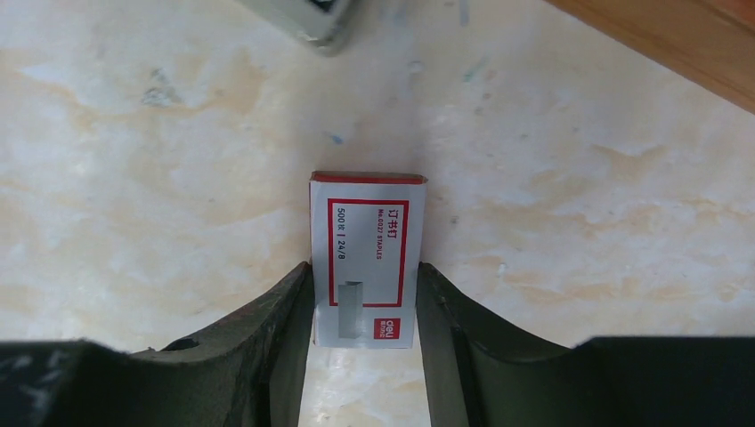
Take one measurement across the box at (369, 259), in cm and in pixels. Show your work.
Physical size ≈ 3.8 cm
Opposite edges: (312, 259), (418, 259)
Size in the image = 418 − 312 = 106 px
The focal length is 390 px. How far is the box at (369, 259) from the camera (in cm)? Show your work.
Depth = focal length × physical size / size in the image = 390 × 3.8 / 106 = 14.0 cm
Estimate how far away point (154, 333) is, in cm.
16.0
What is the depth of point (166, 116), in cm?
12.6
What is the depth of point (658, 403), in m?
0.031
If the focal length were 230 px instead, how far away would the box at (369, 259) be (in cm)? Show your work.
Depth = focal length × physical size / size in the image = 230 × 3.8 / 106 = 8.2 cm
